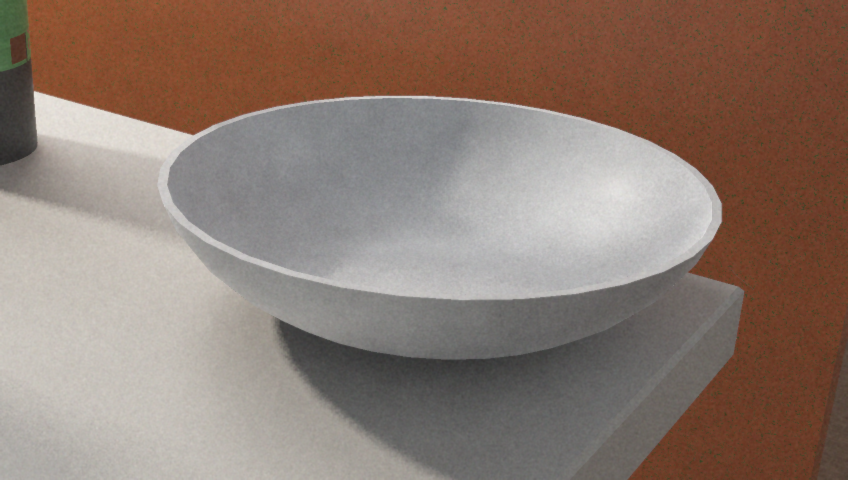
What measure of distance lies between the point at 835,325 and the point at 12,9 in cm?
40.3

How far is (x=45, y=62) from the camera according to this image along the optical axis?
32.81 inches

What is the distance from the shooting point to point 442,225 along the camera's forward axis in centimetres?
46.4

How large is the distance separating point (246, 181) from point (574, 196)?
0.122m

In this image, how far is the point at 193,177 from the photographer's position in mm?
416

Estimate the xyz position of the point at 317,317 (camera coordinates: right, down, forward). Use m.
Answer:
(-0.030, 0.021, 0.338)

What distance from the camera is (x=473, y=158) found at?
48.0cm

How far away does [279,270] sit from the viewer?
1.081 ft

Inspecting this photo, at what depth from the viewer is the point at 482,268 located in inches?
17.06

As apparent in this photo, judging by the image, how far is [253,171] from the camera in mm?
447

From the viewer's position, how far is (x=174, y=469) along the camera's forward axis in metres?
0.318

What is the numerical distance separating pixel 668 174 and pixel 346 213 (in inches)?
4.72

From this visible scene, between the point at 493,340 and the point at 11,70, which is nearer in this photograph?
the point at 493,340

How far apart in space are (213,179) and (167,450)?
0.419 ft

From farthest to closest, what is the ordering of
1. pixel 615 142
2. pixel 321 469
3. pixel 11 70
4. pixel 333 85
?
pixel 333 85, pixel 11 70, pixel 615 142, pixel 321 469

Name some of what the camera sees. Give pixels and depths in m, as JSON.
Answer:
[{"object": "bowl", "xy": [438, 221], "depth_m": 0.466}]

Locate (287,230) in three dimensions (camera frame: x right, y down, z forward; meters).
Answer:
(-0.049, -0.003, 0.440)

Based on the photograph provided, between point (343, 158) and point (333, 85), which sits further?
point (333, 85)
